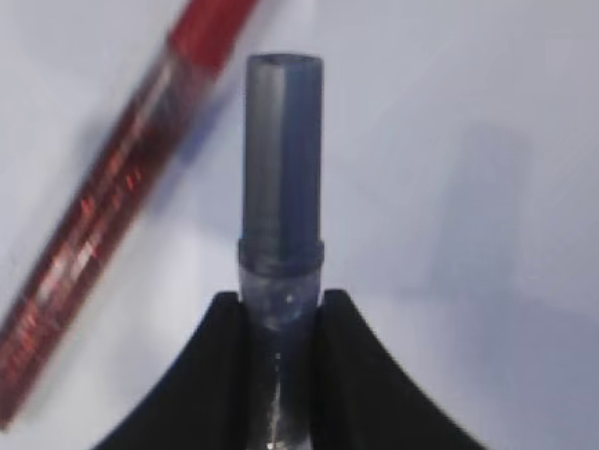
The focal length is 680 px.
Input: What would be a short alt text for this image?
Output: A gripper grasps a capped tube beside a red glittery one.
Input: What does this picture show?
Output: A dark gripper holds a slim tube with a blue-grey cap, while a red glittery tube lies to the left on a pale surface.
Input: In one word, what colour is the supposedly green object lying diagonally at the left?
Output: Red
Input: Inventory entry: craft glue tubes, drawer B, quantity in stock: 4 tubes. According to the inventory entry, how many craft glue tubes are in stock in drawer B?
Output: 4 tubes
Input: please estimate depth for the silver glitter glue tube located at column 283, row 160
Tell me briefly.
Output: I'd estimate 96mm.
